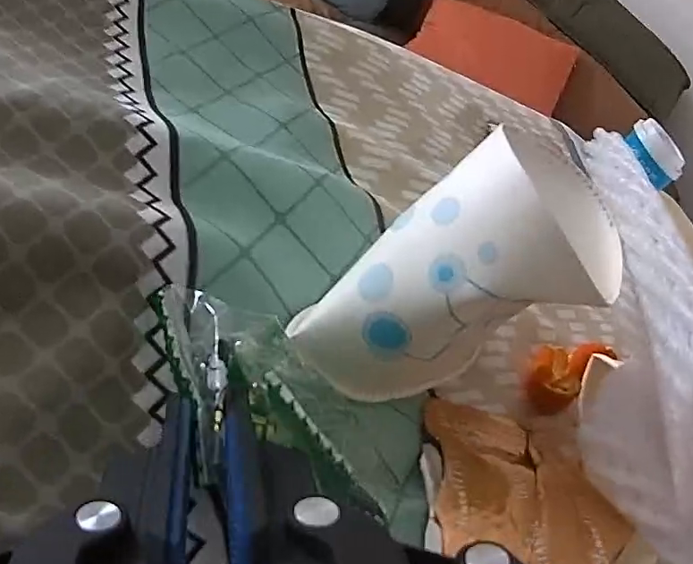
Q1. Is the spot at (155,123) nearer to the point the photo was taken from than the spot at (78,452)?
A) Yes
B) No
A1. B

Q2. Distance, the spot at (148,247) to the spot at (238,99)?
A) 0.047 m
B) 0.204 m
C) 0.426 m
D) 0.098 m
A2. D

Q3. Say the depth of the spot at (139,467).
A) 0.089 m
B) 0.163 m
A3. A

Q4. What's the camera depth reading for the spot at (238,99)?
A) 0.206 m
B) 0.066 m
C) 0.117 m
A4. A

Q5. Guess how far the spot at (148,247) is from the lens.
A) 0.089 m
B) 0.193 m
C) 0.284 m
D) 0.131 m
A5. D

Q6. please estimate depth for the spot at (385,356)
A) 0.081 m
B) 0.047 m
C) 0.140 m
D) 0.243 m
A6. C

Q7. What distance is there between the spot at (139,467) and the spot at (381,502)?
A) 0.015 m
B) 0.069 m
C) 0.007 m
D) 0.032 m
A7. B

